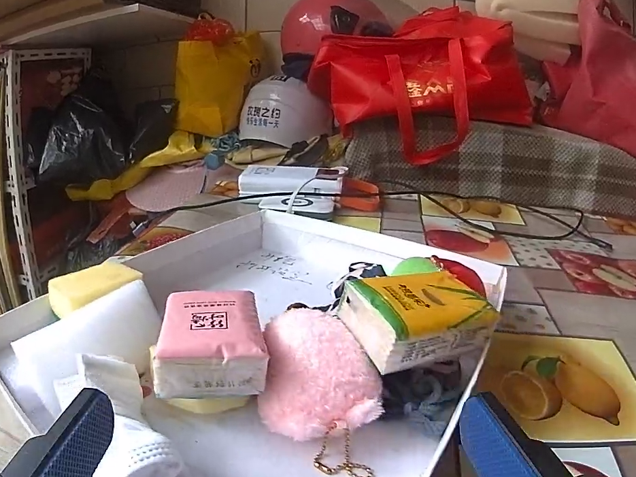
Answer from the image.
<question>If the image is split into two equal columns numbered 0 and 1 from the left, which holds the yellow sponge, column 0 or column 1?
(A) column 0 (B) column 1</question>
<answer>(A) column 0</answer>
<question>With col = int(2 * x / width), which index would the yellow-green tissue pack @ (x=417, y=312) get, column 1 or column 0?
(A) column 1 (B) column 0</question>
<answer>(A) column 1</answer>
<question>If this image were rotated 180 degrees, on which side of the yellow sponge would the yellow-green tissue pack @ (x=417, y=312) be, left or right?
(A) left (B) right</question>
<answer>(A) left</answer>
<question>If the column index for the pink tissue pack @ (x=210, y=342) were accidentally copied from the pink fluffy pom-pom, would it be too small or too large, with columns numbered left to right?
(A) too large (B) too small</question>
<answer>(A) too large</answer>
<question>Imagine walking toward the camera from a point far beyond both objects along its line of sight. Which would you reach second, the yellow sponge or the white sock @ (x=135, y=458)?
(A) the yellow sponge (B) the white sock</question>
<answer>(B) the white sock</answer>
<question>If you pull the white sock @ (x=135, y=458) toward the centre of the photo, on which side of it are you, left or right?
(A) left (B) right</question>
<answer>(B) right</answer>
